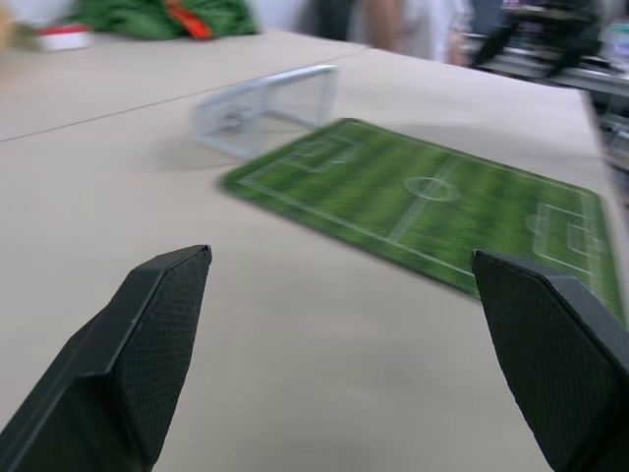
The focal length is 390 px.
please estimate depth for pixel column 558, row 216
Answer in m.
Approximately 0.260 metres
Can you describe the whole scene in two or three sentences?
A green mat printed like a soccer field lies on a pale tabletop, with a small white-framed goal standing beside it. Two dark gripper fingers reach in from the lower corners. In the blurry background there is some green fabric with a bit of orange, and part of a person.
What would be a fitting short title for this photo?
Toy soccer field on a table
Give me the depth of the mat at column 432, row 197. Answer in m.
Approximately 0.261 metres
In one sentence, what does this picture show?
It shows a gripper's view of a light-coloured table holding a miniature soccer pitch mat and a small goal.
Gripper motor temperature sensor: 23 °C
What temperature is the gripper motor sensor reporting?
The gripper motor temperature sensor reads 23 °C.
From where the camera is, is pixel column 420, row 251 the more distant one compared to pixel column 534, row 361?
Yes
